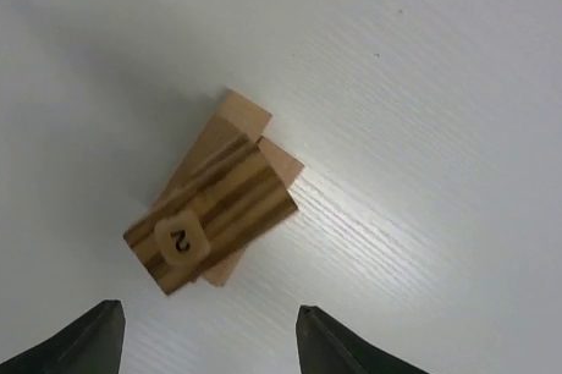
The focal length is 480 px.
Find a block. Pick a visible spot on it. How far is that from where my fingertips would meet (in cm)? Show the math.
Where the fingertips would meet: pixel (206, 315), depth ≈ 14.9 cm
Block: pixel (237, 197), depth ≈ 17.0 cm
Forward = object depth - fingertip depth = 17.0 - 14.9 = 2.1 cm
Right of the fingertips ≈ 1.1 cm
Down from the fingertips ≈ -3.9 cm
Total distance = sqrt(forward^2 + right^2 + down^2) = sqrt(2.1^2 + 1.1^2 + (-3.9)^2) = 4.6 cm
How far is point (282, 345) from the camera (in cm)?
27.7
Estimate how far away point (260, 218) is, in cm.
17.1
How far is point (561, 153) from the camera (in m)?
0.25
